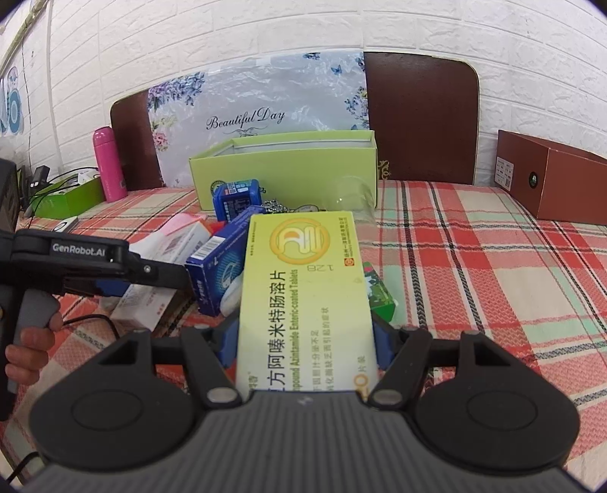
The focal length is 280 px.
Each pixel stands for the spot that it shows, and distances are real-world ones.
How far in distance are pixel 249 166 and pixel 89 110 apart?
0.666m

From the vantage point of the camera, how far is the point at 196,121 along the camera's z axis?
20.74 inches

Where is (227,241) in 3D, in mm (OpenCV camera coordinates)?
(-65, -4, 233)

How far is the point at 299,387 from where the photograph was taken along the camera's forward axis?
10.1cm

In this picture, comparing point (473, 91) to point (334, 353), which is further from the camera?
point (473, 91)

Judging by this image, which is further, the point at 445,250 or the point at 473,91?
the point at 473,91

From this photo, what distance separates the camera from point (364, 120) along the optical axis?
46.4 centimetres

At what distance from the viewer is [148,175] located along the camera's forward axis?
2.039 ft

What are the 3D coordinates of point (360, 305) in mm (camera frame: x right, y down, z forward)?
(25, 27, 123)

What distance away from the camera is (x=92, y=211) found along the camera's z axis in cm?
52.7

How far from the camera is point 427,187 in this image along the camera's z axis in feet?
1.416

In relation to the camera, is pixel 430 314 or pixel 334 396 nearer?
pixel 334 396

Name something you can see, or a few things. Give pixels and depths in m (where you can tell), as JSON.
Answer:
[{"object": "brown box", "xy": [550, 182]}, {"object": "white box", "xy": [152, 288]}, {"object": "pink bottle", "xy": [108, 167], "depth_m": 0.562}, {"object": "floral plastic sheet", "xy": [258, 114], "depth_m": 0.498}, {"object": "small green tray", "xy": [65, 197], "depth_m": 0.487}, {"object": "yellow-green medicine box", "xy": [305, 281], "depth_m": 0.133}]

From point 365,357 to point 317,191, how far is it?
0.298 meters

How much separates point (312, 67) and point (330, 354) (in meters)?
0.488

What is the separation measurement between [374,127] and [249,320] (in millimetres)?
449

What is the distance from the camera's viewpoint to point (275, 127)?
1.659ft

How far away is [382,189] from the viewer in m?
0.447
